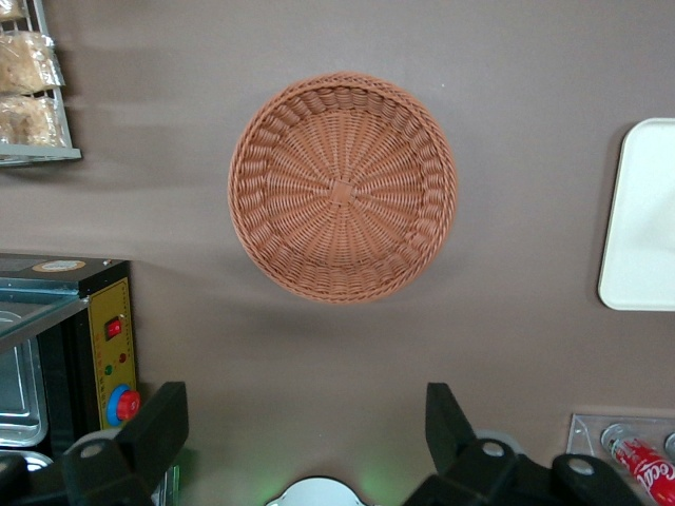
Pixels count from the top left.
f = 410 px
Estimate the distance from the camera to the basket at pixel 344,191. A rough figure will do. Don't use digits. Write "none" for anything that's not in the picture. twenty-two inches
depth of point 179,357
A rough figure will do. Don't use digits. twenty-six inches
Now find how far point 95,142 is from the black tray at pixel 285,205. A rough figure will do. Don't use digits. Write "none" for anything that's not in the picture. none
